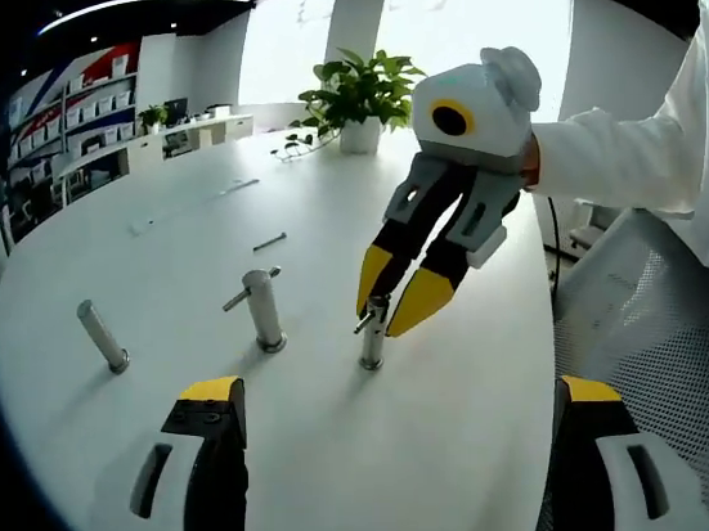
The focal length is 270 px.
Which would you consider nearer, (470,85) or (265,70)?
(470,85)

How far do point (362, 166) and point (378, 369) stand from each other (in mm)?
602

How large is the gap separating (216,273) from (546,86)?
2.543 meters

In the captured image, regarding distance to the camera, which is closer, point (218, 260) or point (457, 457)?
point (457, 457)

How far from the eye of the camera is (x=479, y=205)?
15.8 cm

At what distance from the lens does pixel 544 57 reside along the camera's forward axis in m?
1.322

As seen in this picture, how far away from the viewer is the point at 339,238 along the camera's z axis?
0.355m

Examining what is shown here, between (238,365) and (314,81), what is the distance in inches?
131.30

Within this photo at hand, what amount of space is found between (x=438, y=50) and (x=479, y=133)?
2.563m

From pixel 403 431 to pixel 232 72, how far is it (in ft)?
15.630

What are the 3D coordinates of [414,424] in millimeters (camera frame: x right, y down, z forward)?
(37, 107, 156)

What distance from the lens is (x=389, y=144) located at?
1.037 m

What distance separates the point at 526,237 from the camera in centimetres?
40.9

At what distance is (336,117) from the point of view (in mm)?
715

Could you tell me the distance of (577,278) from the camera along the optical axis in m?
0.247

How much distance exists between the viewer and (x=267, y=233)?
1.174 ft

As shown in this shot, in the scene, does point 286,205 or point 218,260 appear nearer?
point 218,260

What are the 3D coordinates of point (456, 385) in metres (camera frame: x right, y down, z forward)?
(0.075, 0.092, 0.182)

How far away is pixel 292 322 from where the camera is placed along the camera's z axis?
230mm

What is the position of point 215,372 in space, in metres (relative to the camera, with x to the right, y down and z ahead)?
(-0.110, 0.081, 0.179)

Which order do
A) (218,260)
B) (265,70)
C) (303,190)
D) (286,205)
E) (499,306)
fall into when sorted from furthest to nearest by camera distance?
(265,70)
(303,190)
(286,205)
(218,260)
(499,306)

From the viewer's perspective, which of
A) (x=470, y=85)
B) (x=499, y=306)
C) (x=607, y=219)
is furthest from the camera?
(x=607, y=219)

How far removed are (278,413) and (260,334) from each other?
6.1 centimetres
